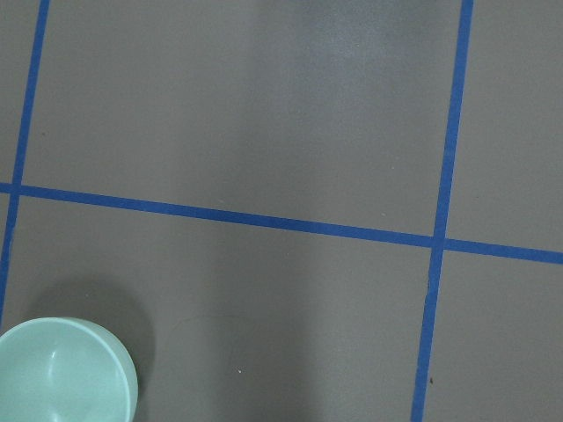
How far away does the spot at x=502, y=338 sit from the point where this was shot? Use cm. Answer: Approximately 34.8 centimeters
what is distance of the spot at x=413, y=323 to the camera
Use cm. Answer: Approximately 35.5 centimeters
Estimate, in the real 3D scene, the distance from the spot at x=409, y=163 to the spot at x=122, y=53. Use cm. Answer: Approximately 28.8 centimeters
